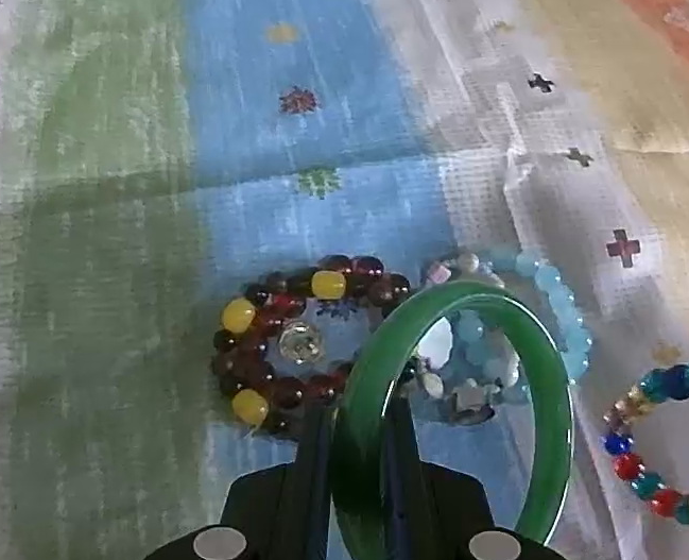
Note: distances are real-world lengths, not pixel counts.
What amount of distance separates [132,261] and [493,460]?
175mm

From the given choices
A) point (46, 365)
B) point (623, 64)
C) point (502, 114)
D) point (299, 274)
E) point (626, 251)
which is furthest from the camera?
point (623, 64)

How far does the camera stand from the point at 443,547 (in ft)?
0.27

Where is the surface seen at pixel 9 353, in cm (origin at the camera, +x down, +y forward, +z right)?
(3.1, 24.7, -14.1)

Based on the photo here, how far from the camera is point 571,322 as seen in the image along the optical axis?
11.03 inches

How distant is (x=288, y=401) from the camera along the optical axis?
25.4 cm

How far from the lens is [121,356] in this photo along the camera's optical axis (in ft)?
0.84

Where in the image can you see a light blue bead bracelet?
[544,291]

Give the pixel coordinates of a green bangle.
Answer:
[544,380]

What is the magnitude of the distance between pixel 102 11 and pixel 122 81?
0.07 metres

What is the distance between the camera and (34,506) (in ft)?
0.71

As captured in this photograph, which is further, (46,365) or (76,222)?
(76,222)

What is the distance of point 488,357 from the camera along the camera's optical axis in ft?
0.89

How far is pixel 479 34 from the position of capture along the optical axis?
0.38 meters

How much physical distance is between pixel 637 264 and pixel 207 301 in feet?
0.67

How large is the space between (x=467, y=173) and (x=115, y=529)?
22.7 centimetres

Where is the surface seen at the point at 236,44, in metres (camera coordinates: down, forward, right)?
(-0.134, 0.351, -0.062)

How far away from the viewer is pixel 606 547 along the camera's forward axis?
23.4 cm

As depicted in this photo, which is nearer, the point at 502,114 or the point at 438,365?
the point at 438,365
